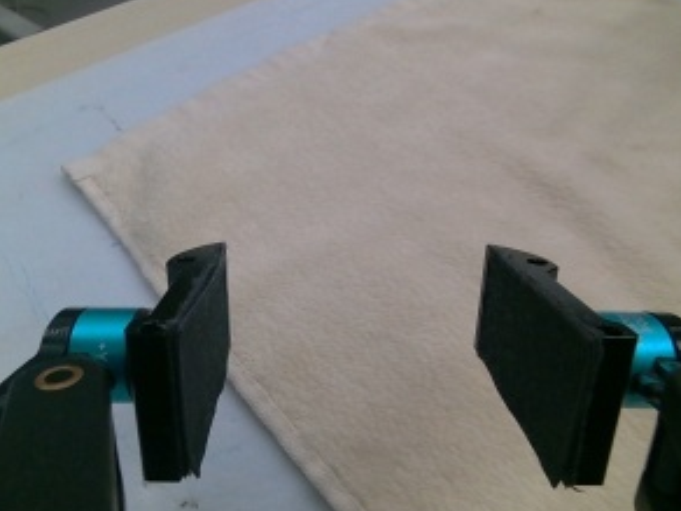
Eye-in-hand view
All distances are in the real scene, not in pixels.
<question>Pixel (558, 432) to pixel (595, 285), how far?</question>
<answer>Just about 5.3 in.</answer>
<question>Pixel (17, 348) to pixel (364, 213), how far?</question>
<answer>Just about 5.4 in.</answer>
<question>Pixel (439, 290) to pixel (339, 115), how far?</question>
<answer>Just about 4.1 in.</answer>
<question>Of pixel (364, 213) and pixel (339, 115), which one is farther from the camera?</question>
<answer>Pixel (339, 115) is the more distant one.</answer>
